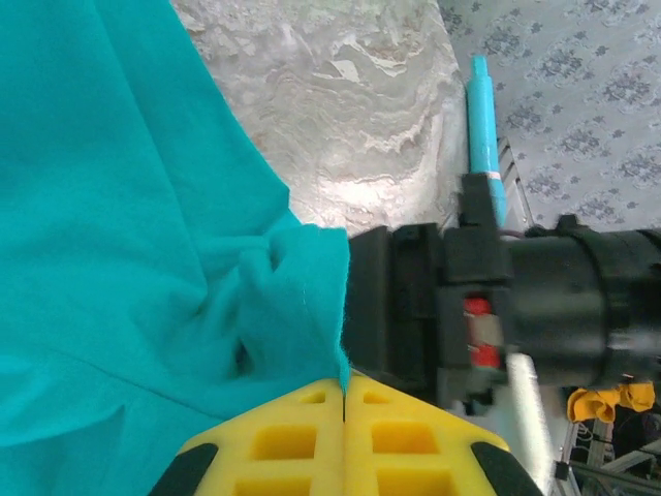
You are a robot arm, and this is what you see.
What's the z-distance of pixel (x=560, y=27) from the camera? Tell me briefly. Measured from the camera, pixel (x=560, y=27) is 51.8 centimeters away.
Depth reading at pixel (x=128, y=326)? Tell me briefly. The depth of pixel (x=128, y=326) is 19.7 centimeters.
Give me the depth of the inside-out t-shirt at pixel (x=104, y=207). Tell me briefly. The inside-out t-shirt at pixel (x=104, y=207) has a depth from the camera of 20.0 centimeters.
Does pixel (x=314, y=397) appear closer to the camera than the blue marker at pixel (x=481, y=124) in this picture? Yes or no? yes
In this picture, how far from the camera is pixel (x=198, y=169)? Tell me briefly. Seen from the camera, pixel (x=198, y=169) lies at a depth of 25.4 centimeters.
